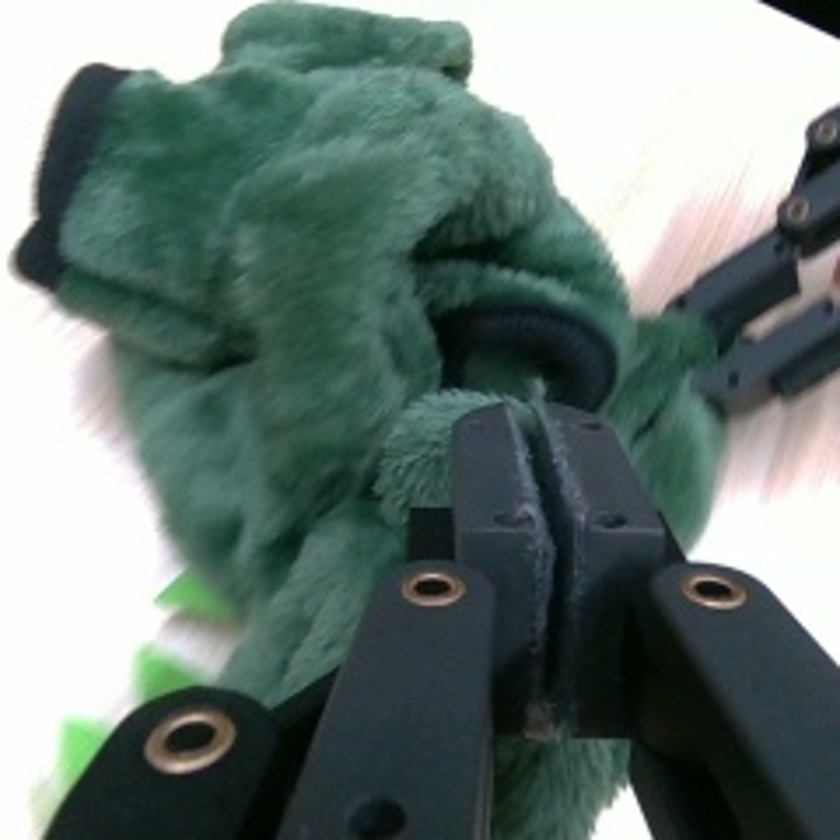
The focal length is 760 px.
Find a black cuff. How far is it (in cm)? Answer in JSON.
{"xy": [78, 117], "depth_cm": 15.6}
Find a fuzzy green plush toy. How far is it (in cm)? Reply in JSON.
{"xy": [327, 253], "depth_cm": 14.6}
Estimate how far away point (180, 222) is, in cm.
15.8
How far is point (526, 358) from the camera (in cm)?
16.7
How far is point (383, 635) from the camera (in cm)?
6.5
